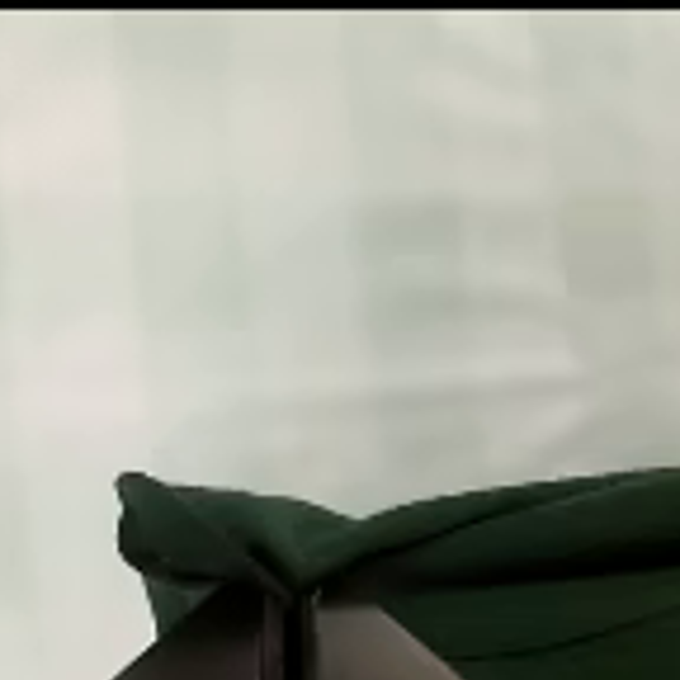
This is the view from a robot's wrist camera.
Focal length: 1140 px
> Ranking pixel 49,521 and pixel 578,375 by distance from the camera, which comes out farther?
pixel 578,375
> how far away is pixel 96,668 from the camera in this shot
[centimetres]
33.3
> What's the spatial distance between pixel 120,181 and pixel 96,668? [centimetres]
15.1
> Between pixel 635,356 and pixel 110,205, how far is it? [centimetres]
19.0
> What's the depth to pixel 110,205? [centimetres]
35.8
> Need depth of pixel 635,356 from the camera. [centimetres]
40.8
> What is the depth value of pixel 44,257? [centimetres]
34.9
